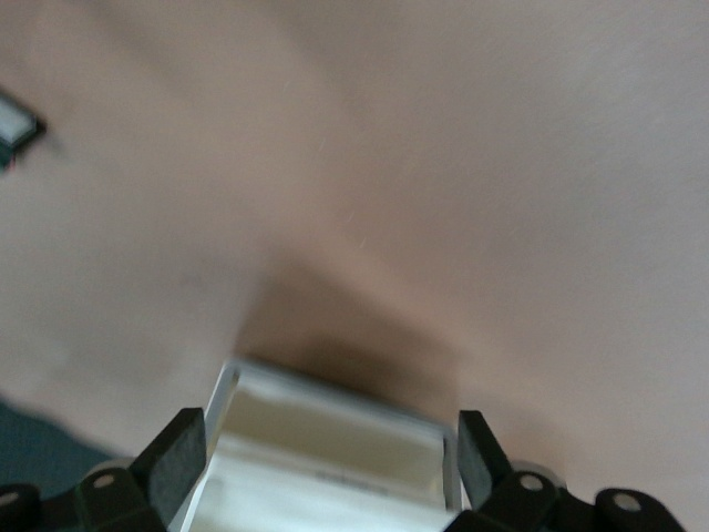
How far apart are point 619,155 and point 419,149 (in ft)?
0.393

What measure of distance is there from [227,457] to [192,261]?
0.188 m

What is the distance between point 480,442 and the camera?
125 millimetres

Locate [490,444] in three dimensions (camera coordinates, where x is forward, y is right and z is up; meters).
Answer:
(0.124, 0.039, -0.051)

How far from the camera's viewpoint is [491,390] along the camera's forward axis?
450 mm

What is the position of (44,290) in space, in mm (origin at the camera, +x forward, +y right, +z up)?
(442, -325, -21)

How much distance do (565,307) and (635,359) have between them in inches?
3.85

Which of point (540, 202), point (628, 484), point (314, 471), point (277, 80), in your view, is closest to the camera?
point (277, 80)

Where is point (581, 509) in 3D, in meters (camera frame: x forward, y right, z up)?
(0.102, 0.053, -0.057)

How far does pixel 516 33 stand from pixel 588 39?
0.036 meters

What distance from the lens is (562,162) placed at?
0.264 metres

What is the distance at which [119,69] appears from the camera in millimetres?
265

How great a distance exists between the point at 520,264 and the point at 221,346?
0.318 meters

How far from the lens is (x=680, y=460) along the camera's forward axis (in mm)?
490

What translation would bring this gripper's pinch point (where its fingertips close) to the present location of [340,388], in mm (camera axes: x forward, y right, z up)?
(328, -10, -73)

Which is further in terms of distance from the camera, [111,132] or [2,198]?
[2,198]

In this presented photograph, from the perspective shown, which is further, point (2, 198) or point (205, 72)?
point (2, 198)

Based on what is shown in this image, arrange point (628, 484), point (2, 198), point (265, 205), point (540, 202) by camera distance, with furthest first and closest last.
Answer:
point (628, 484) > point (2, 198) > point (265, 205) > point (540, 202)

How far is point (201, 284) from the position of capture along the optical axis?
398mm

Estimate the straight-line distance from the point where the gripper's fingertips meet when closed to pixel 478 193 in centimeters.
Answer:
19.1

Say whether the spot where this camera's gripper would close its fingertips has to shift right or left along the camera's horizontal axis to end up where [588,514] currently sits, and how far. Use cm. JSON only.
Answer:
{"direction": "right", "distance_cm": 6.4}

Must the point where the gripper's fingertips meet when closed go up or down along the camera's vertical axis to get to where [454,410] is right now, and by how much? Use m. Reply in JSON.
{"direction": "down", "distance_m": 0.097}

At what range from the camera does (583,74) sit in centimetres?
22.9

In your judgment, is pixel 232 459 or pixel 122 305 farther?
pixel 122 305

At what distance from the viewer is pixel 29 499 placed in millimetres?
101

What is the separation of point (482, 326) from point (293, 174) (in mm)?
211

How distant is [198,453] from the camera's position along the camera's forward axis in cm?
14.8
